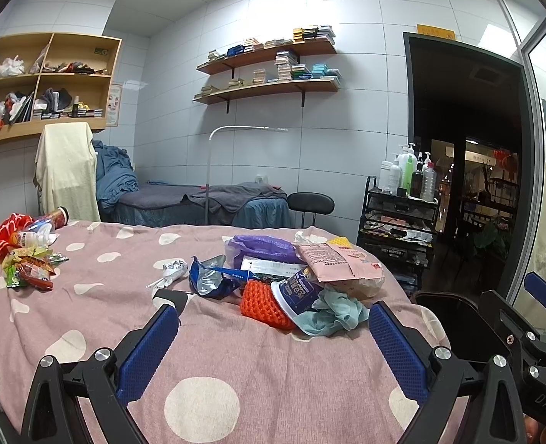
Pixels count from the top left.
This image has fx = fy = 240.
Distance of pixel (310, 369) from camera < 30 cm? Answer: Yep
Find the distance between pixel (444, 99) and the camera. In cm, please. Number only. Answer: 286.9
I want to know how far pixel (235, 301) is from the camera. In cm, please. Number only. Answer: 35.2
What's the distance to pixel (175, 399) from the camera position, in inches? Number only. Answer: 5.8
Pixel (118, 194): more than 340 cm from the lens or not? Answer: Nope
